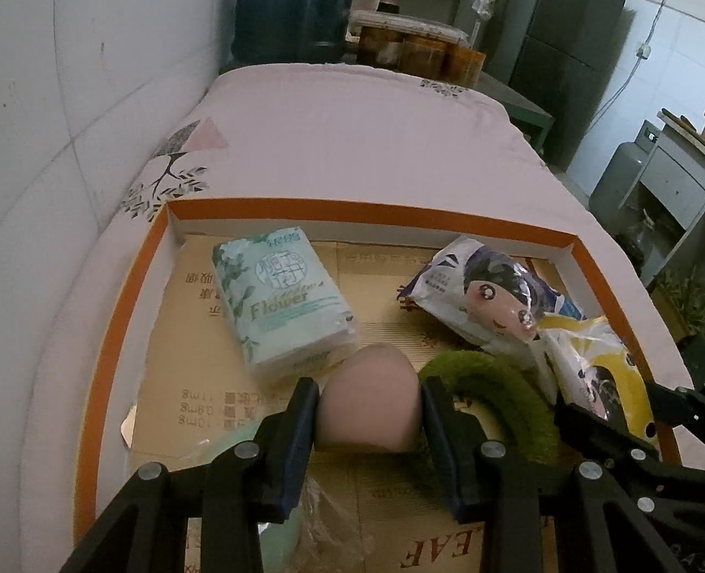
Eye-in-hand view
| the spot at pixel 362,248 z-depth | 212 mm |
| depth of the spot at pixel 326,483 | 121 mm |
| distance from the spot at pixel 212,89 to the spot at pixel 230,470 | 563 mm |
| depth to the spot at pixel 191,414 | 130 mm |
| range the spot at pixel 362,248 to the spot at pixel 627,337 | 193 mm |
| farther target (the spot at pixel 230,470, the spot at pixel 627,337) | the spot at pixel 627,337 |
